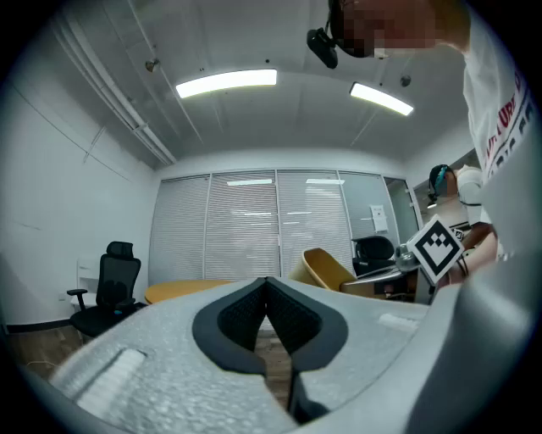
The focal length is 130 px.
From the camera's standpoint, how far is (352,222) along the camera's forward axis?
1777 millimetres

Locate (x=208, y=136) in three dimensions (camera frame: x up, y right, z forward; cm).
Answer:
(158.3, -123.6, 217.7)

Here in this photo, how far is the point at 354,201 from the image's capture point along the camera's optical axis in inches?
73.36

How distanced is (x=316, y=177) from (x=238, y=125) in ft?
6.107

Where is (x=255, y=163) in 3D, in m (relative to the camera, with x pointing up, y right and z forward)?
(0.869, -0.250, 2.010)

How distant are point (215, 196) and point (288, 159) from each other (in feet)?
4.347

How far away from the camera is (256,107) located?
1.941 m

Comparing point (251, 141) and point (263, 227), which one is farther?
point (251, 141)

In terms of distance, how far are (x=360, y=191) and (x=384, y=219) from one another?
65.3cm

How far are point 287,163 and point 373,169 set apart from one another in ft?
5.663

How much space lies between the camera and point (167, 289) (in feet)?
2.944

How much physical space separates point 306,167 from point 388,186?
185.4 centimetres

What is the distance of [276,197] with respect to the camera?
187.6 cm

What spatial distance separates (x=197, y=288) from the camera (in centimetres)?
105.3

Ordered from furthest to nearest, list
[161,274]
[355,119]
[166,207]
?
[355,119]
[166,207]
[161,274]

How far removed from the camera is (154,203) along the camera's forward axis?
1.826 meters

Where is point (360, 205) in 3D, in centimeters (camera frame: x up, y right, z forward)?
(16.9, 147.7, 184.7)

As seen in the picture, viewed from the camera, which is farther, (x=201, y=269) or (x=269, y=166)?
(x=269, y=166)

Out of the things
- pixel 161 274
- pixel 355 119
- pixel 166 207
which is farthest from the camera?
pixel 355 119

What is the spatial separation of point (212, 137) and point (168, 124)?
1.022 metres

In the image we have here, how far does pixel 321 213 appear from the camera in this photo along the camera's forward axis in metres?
1.821

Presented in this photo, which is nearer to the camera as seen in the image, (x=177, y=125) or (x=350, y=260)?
(x=350, y=260)

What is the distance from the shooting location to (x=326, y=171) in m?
1.996
